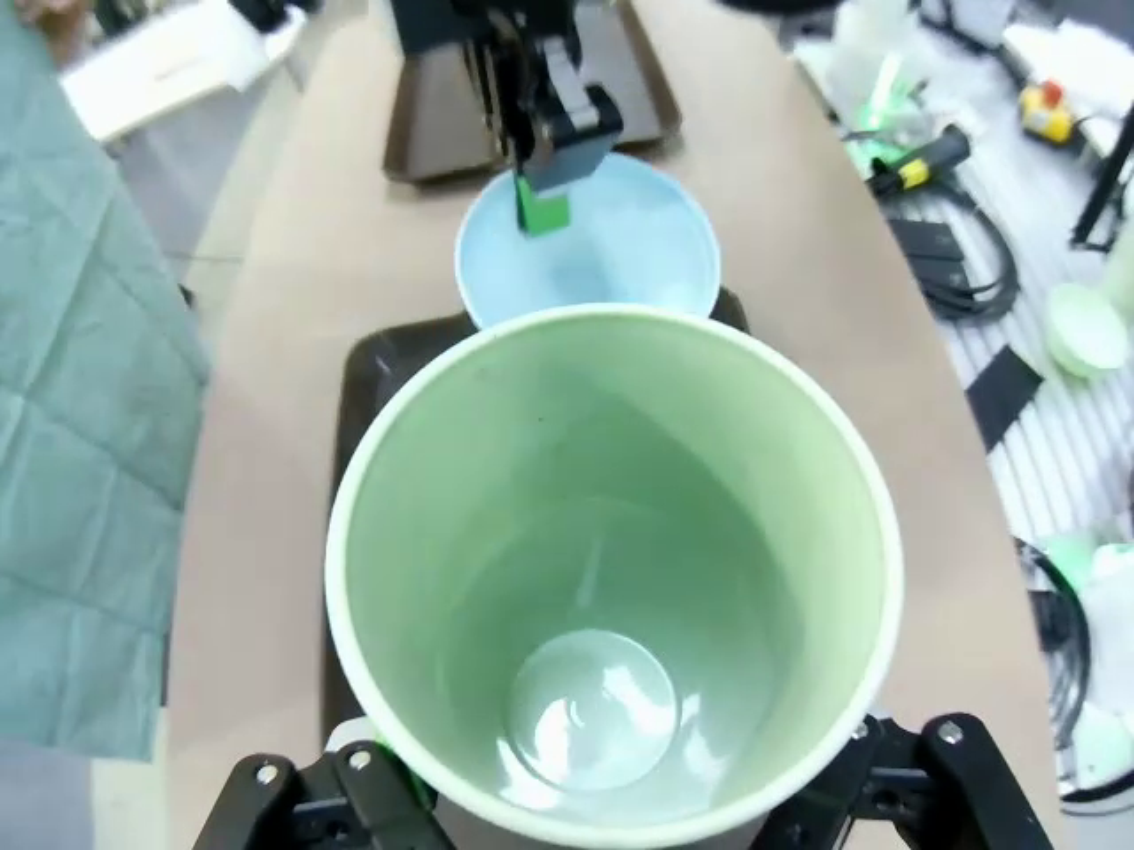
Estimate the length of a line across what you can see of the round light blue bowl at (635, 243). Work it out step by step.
Real span ≈ 11.3 cm
Opposite edges: (456, 246), (712, 232)
Apparent span = √((712 - 456)² + (246 - 232)²) = 256 px
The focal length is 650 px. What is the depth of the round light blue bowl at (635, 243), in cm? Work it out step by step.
Distance from the camera = focal length · real span / apparent span = 650 · 11.3 / 256 = 28.7 cm
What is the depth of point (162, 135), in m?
2.55
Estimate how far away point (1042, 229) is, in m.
0.65
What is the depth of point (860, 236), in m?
0.48
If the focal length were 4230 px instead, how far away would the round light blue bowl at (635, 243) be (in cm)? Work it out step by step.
Distance from the camera = focal length · real span / apparent span = 4230 · 11.3 / 256 = 186.7 cm
